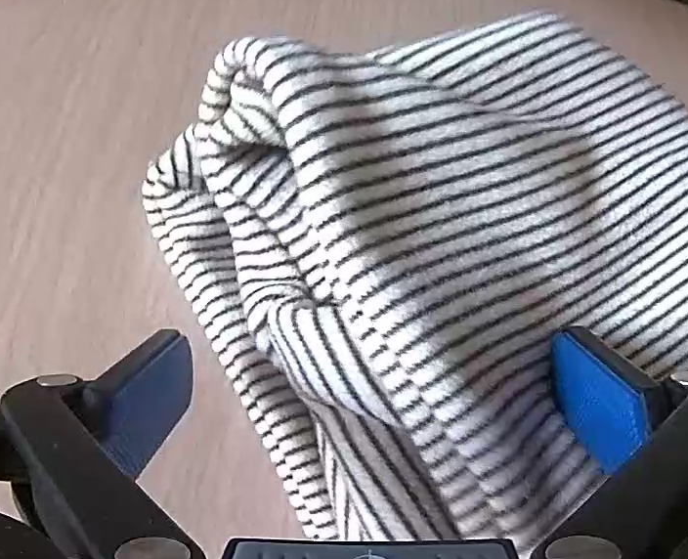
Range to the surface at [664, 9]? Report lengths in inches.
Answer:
about 14.7 inches
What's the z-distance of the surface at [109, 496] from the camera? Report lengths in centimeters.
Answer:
about 7.5 centimeters
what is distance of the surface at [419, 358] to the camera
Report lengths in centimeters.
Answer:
about 13.0 centimeters
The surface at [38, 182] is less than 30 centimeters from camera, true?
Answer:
yes
